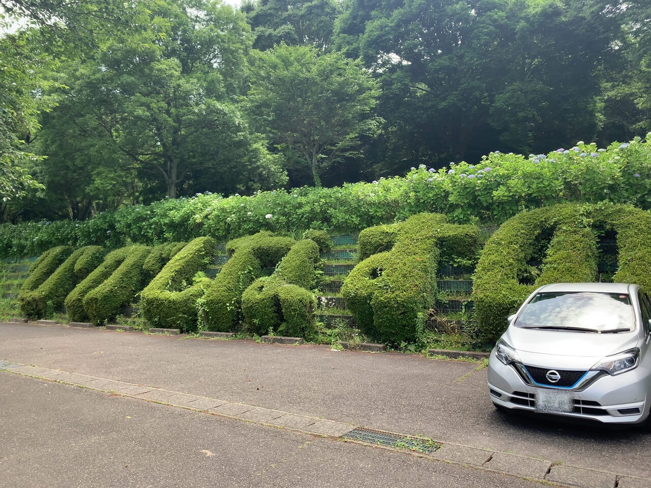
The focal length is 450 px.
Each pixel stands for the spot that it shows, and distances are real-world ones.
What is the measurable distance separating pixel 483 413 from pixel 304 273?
229 inches

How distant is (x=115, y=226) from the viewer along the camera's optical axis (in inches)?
628

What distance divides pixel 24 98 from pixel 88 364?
9.17m

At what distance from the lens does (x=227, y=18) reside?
67.0 feet

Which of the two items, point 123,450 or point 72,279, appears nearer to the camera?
point 123,450

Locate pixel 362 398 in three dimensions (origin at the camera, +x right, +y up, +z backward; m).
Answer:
(0.45, -1.85, -5.43)

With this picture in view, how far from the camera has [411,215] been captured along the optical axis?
10312mm

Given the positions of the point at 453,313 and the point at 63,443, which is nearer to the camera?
the point at 63,443

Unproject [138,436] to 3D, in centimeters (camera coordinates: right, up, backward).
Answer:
(-185, -191, -448)

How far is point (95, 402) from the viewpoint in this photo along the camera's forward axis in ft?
18.7

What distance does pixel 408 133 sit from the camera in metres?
27.1

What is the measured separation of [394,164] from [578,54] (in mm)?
11094

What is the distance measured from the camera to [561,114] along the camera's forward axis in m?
24.1

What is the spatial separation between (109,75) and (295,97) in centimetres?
757

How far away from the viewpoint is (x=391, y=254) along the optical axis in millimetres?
8797

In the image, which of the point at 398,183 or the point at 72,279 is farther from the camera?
the point at 72,279

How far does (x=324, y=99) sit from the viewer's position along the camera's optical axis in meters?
20.1

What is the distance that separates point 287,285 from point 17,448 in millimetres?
5740

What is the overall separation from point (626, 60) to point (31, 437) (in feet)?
93.2

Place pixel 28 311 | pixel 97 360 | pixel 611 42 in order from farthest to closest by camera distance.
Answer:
1. pixel 611 42
2. pixel 28 311
3. pixel 97 360

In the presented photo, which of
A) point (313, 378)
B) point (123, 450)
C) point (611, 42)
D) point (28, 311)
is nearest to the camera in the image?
point (123, 450)

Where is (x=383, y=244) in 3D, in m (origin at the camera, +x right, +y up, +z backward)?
(1.21, -0.01, -9.52)

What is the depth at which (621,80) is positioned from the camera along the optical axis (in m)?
24.6
